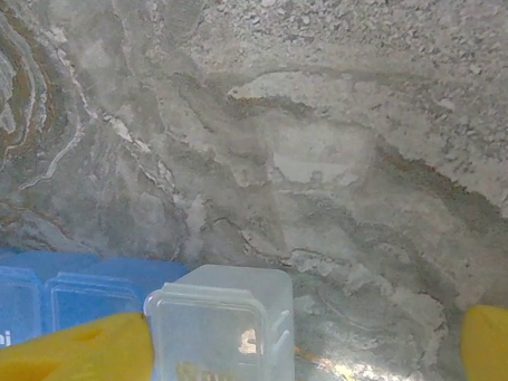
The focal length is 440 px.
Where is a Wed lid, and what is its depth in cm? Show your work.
Position in the image: (222, 344)
Edges: (153, 348), (293, 348)
Size in pixels = 293 − 153 = 140 px
Real size ≈ 3.2 cm
Depth = focal length × real size ÷ size in pixels = 440 × 3.2 ÷ 140 = 10.1 cm
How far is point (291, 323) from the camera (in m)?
0.11
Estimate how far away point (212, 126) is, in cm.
11.2
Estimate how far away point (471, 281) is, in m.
0.10
